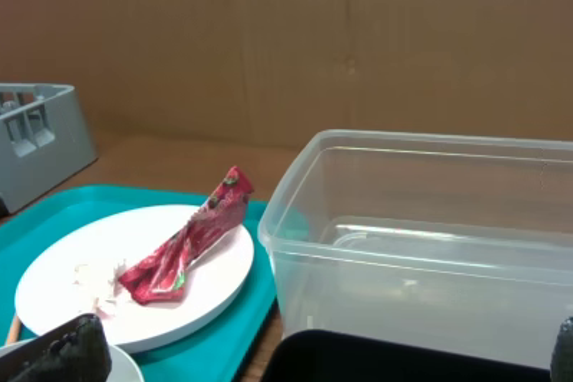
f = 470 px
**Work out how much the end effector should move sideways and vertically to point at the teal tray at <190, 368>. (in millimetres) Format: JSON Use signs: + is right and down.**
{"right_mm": -95, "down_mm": 184}

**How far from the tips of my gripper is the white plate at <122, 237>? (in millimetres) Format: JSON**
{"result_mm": 406}

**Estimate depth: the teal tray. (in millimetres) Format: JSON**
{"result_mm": 318}

